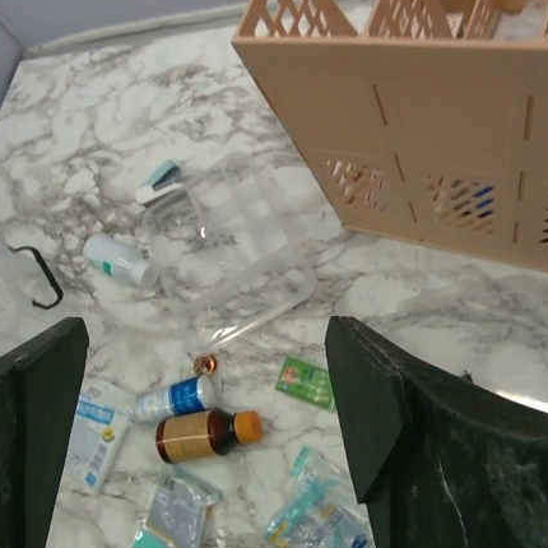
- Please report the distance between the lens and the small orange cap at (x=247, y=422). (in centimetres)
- 46.1 cm
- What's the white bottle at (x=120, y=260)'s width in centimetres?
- 4.0 cm
